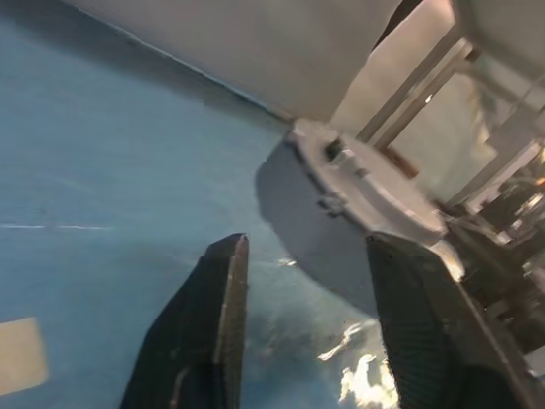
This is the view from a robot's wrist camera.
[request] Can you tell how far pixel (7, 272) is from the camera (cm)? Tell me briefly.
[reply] The depth of pixel (7, 272) is 17.0 cm.
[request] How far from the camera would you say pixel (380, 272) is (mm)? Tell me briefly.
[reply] From where the picture was taken, pixel (380, 272) is about 95 mm away.
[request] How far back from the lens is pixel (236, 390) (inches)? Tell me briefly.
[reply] The z-distance from the camera to pixel (236, 390) is 2.9 in.
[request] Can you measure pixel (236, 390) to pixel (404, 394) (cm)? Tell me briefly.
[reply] The 3D distance between pixel (236, 390) and pixel (404, 394) comes to 3.4 cm.
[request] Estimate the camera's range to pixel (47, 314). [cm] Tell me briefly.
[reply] In camera coordinates, pixel (47, 314) has a depth of 16.6 cm.
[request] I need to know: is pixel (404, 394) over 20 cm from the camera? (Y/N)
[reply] N
